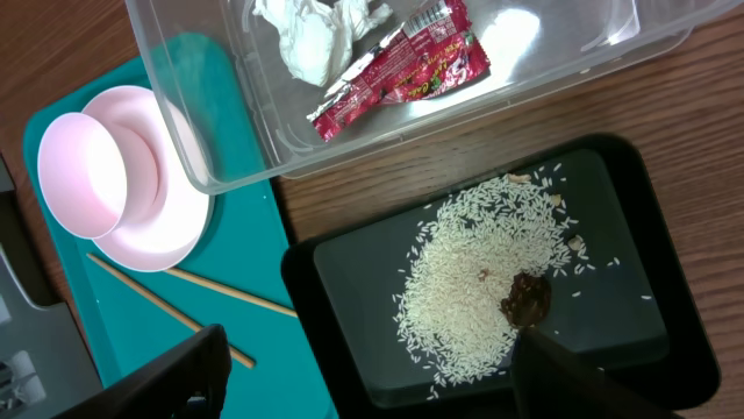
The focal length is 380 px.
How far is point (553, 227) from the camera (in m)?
0.282
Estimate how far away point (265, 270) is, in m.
0.369
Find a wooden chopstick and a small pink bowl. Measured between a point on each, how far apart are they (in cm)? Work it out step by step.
Wooden chopstick: pixel (143, 291), depth ≈ 41.8 cm
Small pink bowl: pixel (97, 162), depth ≈ 40.2 cm
Gap in the image plane ≈ 14.8 cm
Depth gap = 41.8 - 40.2 = 1.6 cm
Distance = sqrt(gap in the image plane^2 + depth gap^2) = sqrt(14.8^2 + 1.6^2) = 14.9 cm
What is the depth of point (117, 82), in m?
0.383
